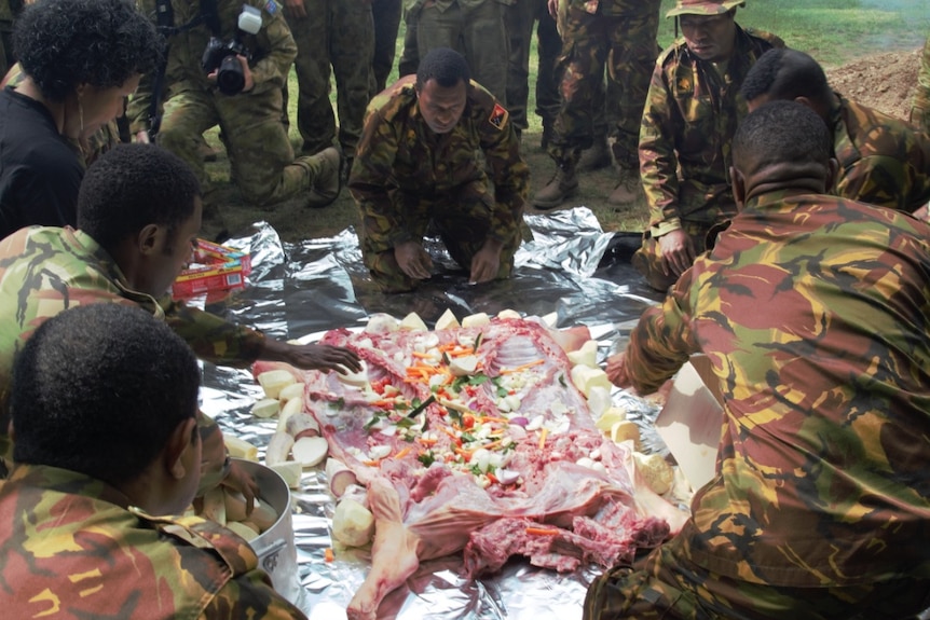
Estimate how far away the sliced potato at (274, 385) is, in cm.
387.7
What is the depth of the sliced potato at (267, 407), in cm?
377.9
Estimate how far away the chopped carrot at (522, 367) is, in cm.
394.3
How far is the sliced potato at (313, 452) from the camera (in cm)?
345.1
